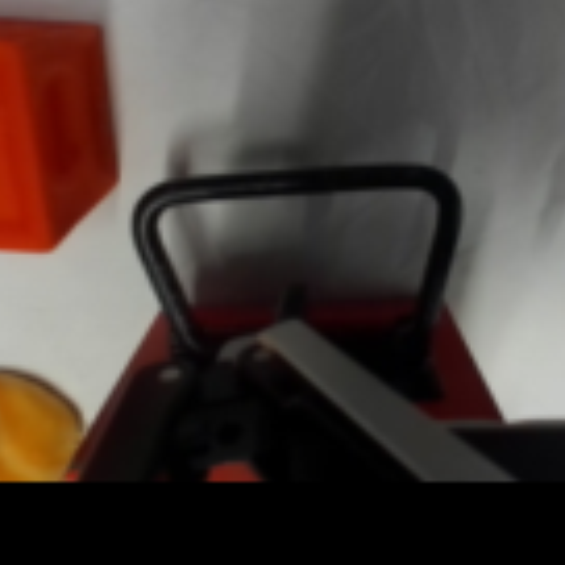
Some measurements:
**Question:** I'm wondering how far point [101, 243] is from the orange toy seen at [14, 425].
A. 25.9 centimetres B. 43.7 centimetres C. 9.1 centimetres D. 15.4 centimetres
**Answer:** C.

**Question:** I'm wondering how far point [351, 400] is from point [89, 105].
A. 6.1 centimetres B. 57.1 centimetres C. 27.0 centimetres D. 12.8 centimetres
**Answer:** D.

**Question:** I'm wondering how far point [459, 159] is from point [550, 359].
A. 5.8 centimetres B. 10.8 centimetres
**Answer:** B.

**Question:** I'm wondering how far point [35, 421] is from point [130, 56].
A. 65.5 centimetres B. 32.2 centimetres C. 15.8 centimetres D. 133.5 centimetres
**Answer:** C.

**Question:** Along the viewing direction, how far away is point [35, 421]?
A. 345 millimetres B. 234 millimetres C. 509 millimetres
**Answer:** B.

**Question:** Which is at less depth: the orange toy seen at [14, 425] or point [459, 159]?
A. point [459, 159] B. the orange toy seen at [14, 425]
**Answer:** A.

